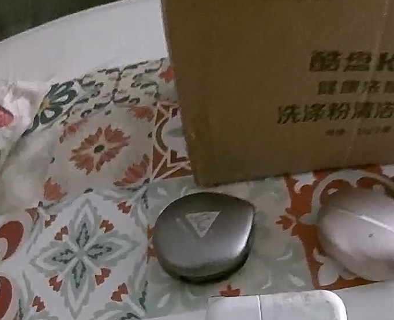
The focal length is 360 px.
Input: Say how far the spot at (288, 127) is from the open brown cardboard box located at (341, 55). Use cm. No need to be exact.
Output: 5
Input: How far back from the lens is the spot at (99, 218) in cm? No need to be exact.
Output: 23
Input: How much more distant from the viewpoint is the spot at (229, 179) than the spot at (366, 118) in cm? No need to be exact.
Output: 3
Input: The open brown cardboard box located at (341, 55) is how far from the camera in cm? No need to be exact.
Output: 16
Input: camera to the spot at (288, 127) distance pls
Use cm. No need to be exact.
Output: 20
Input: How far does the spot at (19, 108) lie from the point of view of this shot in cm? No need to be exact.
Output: 31
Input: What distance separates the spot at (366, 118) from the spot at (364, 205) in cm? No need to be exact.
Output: 5
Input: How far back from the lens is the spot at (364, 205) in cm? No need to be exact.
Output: 17
